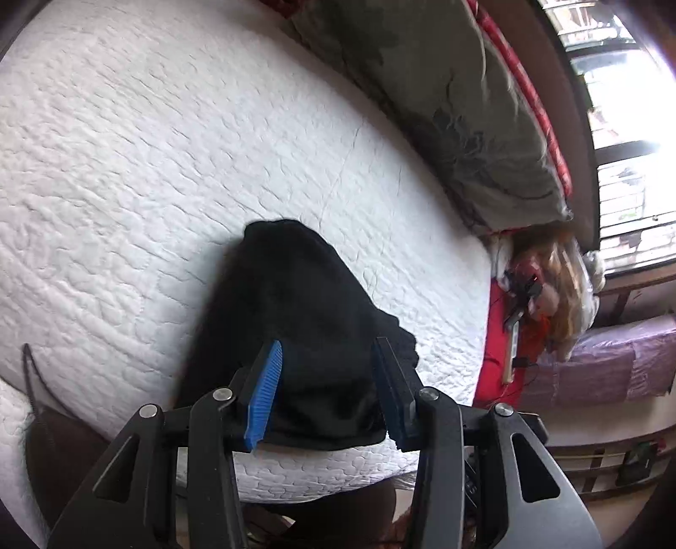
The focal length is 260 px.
Query: depth of the black pants located at [303, 286]
[centimetres] Return JSON.
Result: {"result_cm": 17.5}
Query: When you look at this photo, can you tell me which of the two, the grey floral pillow located at [443, 105] or the white quilted bed located at [169, 169], is positioned farther away from the camera that took it? Return JSON.
Result: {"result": "grey floral pillow"}
Query: How far does the camera sit from the surface at [452, 76]? [centimetres] Return JSON.
Result: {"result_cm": 27.6}
Query: What's the depth to the surface at [288, 79]? [centimetres] Return JSON.
Result: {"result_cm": 24.8}
Query: Measure how far the surface at [289, 111] and the grey floral pillow located at [443, 105] are from each other. [centimetres] Return JSON.
Result: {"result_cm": 27.1}
